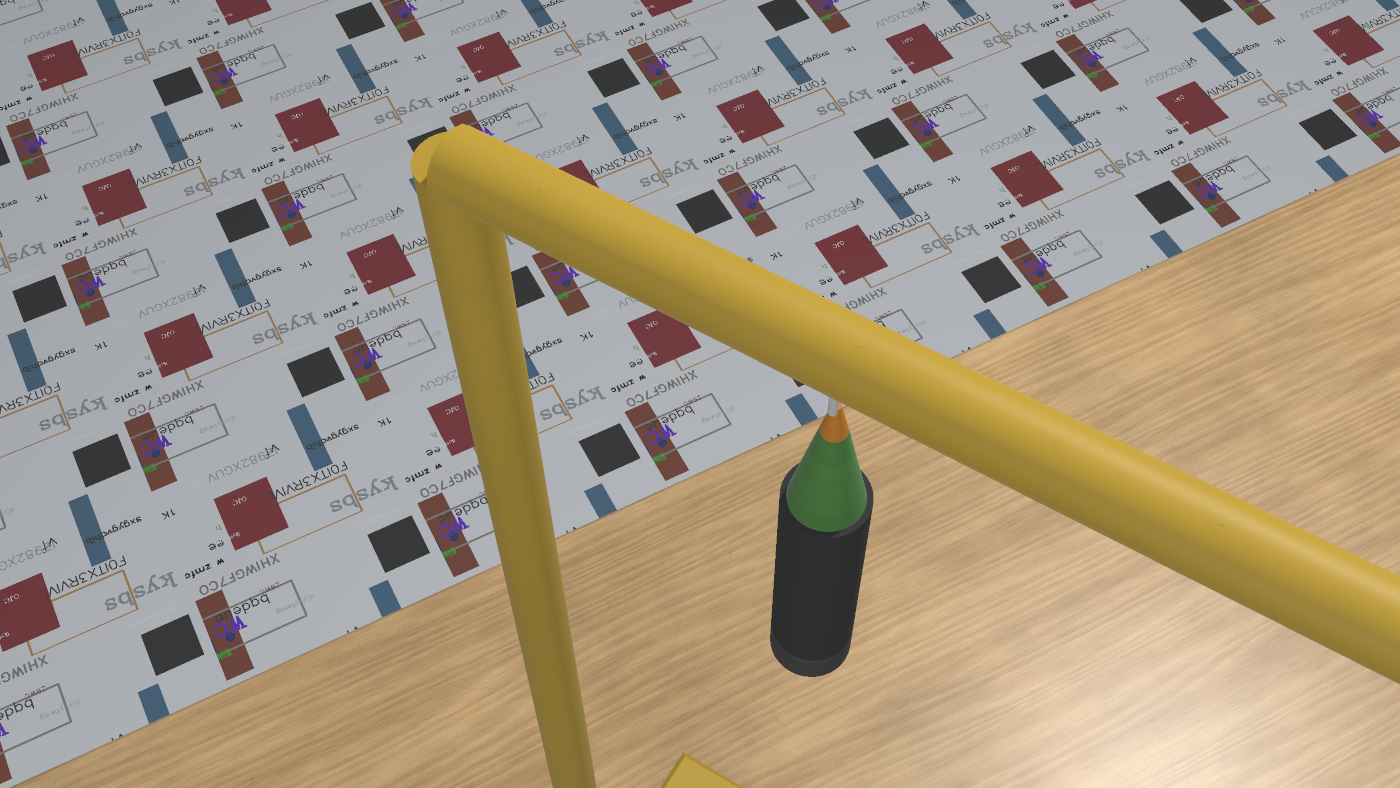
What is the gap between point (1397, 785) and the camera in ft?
2.240

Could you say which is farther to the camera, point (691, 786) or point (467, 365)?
point (691, 786)

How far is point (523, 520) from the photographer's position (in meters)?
0.350

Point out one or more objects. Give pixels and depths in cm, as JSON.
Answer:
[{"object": "marker", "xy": [820, 552], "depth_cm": 28.0}]

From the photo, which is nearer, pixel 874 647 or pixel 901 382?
pixel 901 382

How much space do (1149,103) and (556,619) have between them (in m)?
1.750

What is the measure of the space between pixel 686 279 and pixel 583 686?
19.17 inches

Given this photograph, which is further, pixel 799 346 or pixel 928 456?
pixel 928 456

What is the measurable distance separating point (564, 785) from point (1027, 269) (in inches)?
57.60

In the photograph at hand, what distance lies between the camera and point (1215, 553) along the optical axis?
0.221 metres

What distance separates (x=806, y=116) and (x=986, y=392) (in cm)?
179.2

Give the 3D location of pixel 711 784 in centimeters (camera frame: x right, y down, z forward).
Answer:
(0.5, 15.7, 67.2)

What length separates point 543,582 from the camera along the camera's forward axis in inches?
14.77

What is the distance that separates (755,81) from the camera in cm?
202.3

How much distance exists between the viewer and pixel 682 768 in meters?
0.676

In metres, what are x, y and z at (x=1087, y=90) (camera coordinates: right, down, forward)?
(0.465, -0.364, 2.012)

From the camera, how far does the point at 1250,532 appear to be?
8.67 inches

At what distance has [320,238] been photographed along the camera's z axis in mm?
1896
